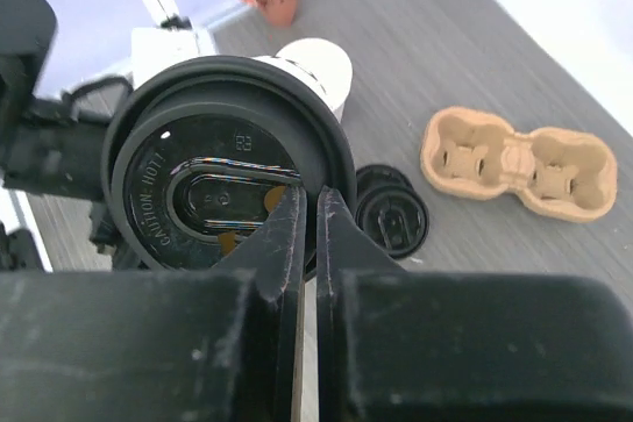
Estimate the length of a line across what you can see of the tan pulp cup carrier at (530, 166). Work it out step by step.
Real size ≈ 21.6 cm
Endpoints: (422, 144), (616, 185)
Size in the image = √((616 - 422)² + (185 - 144)²) = 198 px
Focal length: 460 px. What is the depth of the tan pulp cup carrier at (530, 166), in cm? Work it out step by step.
Distance = focal length · real size / size in the image = 460 · 21.6 / 198 = 50.2 cm
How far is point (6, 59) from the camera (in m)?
0.198
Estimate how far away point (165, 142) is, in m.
0.143
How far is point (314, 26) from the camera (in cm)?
67.5
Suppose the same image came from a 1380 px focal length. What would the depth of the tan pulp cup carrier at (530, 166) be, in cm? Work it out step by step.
Distance = focal length · real size / size in the image = 1380 · 21.6 / 198 = 150.5 cm
